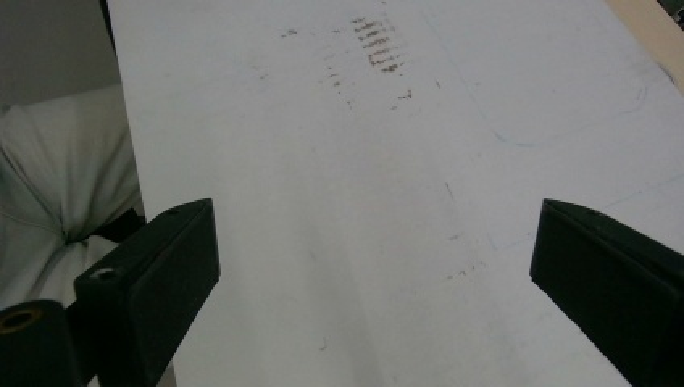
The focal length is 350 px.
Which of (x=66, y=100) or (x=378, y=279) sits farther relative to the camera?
(x=66, y=100)

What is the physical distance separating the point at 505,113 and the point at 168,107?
11.91 inches

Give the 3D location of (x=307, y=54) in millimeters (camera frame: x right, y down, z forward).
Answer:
(-33, -132, 333)

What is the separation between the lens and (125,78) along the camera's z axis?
314 millimetres

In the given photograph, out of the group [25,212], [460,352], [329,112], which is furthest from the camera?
[25,212]

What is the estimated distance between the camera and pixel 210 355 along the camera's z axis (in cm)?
23.7

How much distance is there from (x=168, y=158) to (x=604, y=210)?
36.4cm

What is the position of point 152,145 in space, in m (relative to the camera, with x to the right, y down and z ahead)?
(-0.158, -0.039, 0.291)

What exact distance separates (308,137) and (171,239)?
0.235 meters

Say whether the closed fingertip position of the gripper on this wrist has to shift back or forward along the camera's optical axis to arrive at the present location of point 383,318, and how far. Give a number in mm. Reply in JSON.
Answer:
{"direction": "forward", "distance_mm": 139}

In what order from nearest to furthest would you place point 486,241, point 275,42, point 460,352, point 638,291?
point 638,291, point 460,352, point 486,241, point 275,42

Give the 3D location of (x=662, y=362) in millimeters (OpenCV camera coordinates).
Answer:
(57, 30, 62)

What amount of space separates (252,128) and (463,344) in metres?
0.237

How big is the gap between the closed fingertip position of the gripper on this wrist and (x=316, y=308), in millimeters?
161

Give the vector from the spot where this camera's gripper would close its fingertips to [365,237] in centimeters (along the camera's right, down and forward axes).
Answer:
(1.0, 2.8, 16.0)

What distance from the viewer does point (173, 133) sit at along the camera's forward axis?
0.973 feet

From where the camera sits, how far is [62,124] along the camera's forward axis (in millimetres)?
421

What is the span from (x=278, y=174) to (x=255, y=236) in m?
0.053

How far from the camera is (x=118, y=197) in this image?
1.524ft

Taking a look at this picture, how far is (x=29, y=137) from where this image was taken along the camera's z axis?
40.7cm

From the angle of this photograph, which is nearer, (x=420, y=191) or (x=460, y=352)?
(x=460, y=352)

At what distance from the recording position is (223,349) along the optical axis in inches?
9.42

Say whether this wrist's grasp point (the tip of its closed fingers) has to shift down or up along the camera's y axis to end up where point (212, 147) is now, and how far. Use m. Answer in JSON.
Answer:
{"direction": "up", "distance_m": 0.045}

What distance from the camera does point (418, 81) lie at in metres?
0.329

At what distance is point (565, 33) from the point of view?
361mm

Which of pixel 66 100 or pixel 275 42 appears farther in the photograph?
pixel 66 100

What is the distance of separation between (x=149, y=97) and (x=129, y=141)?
0.170 metres
